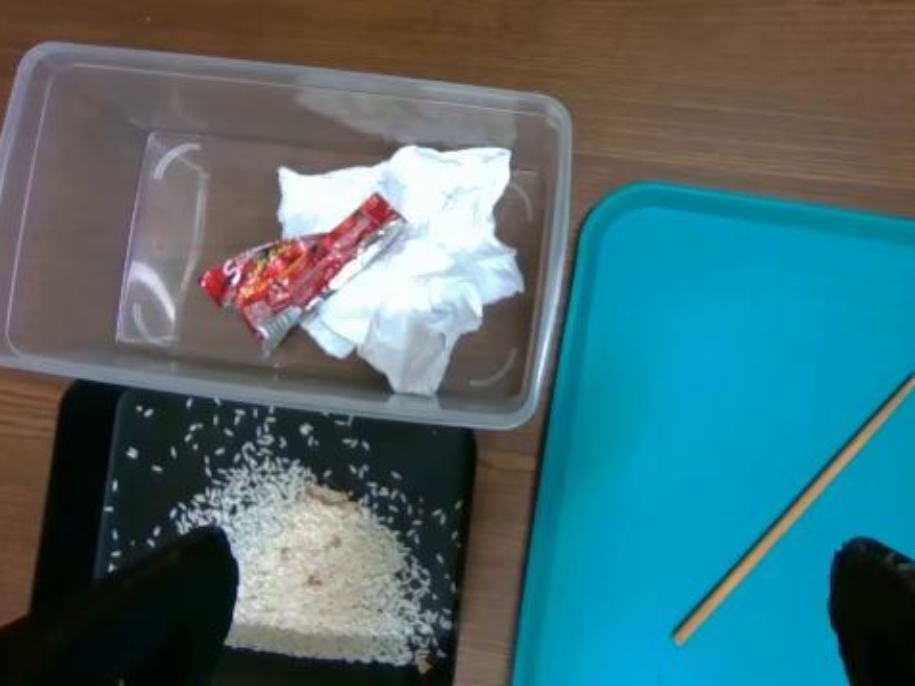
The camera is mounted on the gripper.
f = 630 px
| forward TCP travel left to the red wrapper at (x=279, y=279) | 31.0 centimeters |
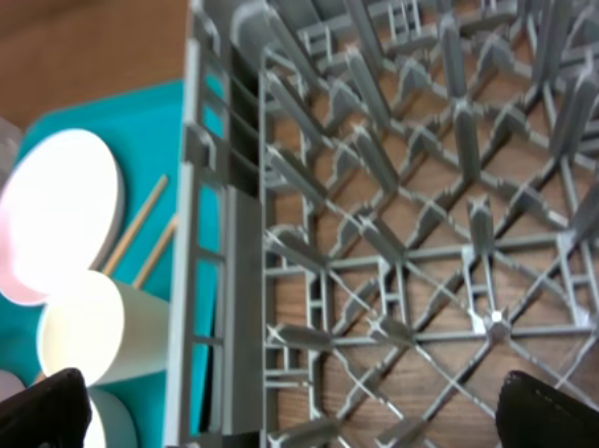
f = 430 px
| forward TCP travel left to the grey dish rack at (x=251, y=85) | 31.4 centimeters |
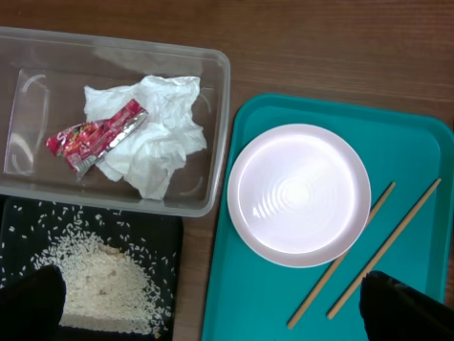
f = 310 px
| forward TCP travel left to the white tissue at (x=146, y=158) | 30.8 centimeters |
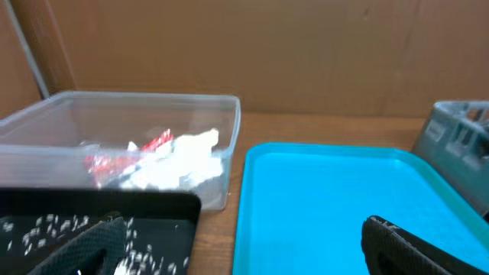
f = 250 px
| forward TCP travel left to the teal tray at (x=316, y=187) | 23.2 centimeters |
